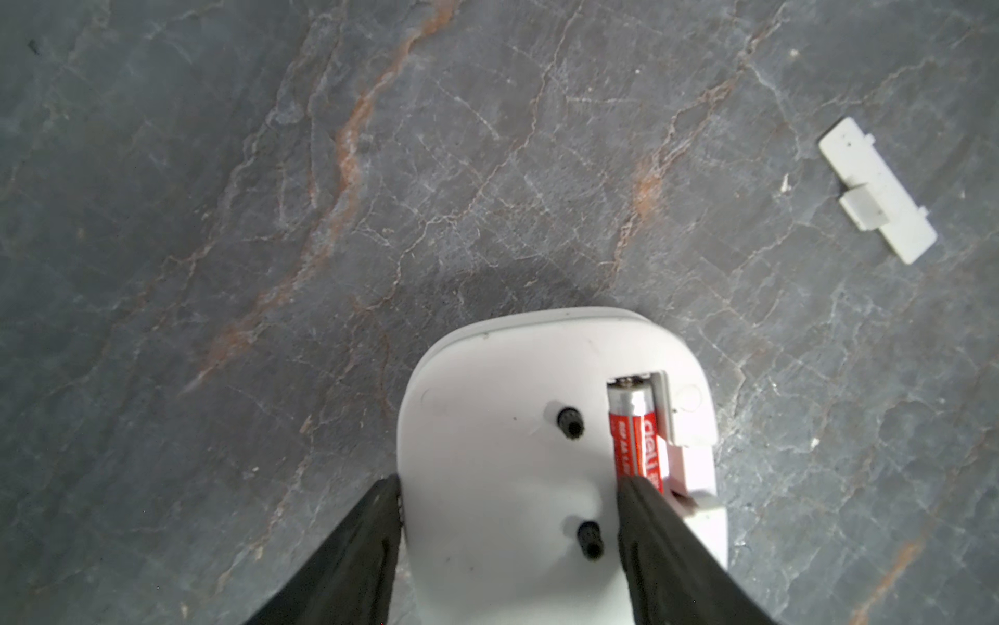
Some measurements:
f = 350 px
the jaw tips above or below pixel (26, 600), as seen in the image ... above
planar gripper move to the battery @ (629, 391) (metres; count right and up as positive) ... (0.033, 0.027)
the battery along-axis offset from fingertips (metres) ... 0.011
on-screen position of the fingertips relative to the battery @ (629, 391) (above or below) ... below
